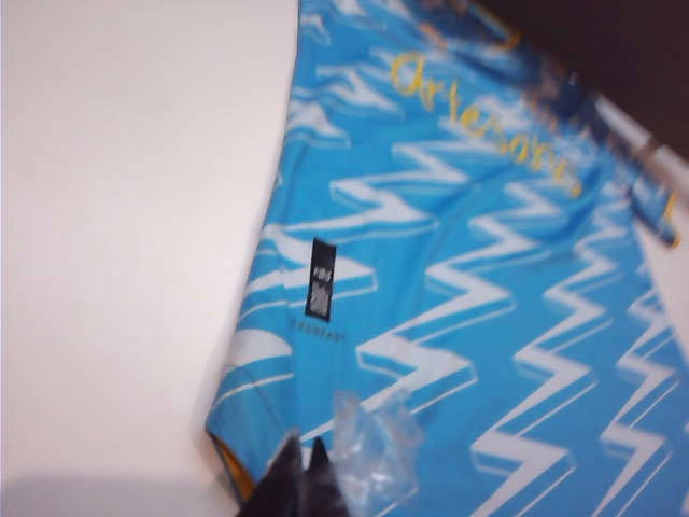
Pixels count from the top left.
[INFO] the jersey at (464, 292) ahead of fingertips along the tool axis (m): 0.235
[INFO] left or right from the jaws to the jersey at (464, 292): right
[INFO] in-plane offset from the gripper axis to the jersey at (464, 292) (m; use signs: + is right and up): [0.087, -0.113]
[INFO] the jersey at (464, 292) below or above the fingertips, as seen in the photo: above
